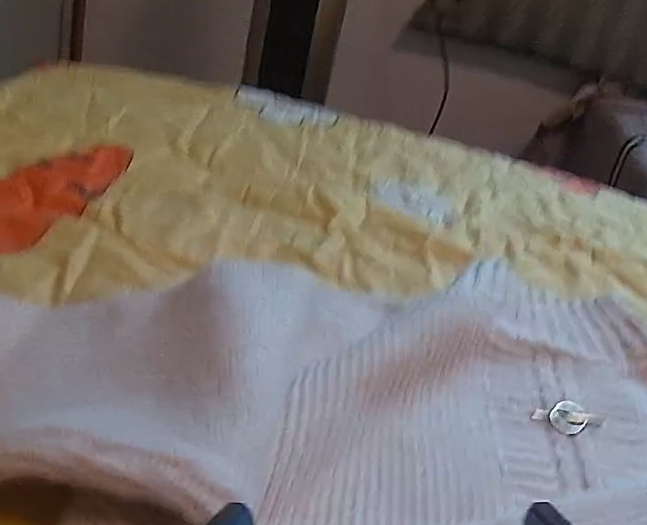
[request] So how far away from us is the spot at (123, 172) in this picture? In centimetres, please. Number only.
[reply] 46.9
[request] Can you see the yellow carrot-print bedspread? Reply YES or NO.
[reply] YES
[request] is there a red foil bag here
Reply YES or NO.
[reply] NO
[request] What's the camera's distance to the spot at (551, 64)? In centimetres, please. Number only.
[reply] 131.3
